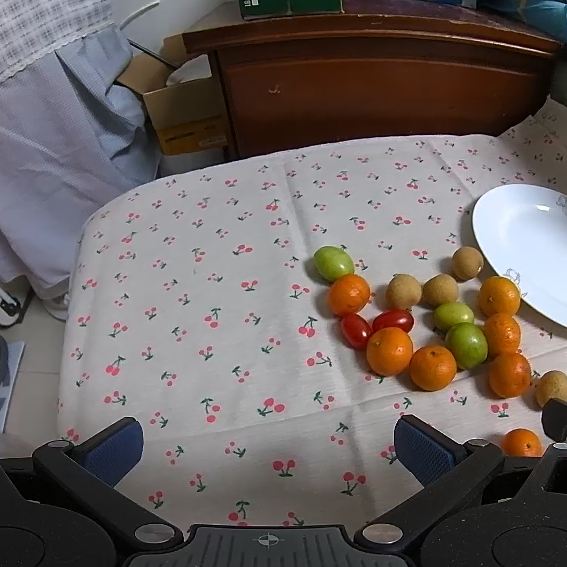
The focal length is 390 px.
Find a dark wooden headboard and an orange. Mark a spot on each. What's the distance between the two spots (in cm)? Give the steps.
Dark wooden headboard: at (391, 66), depth ~ 38.3 cm
Orange: at (388, 345), depth ~ 24.7 cm
Gap in the image plane ~ 34.0 cm
Depth gap = 38.3 - 24.7 = 13.6 cm
Total distance = sqrt(gap in the image plane**2 + depth gap**2) = sqrt(34.0**2 + 13.6**2) = 36.6 cm
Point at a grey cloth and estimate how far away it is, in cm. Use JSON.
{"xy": [55, 141], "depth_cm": 49.6}
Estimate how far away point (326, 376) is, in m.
0.267
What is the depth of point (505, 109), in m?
0.402
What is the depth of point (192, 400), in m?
0.271
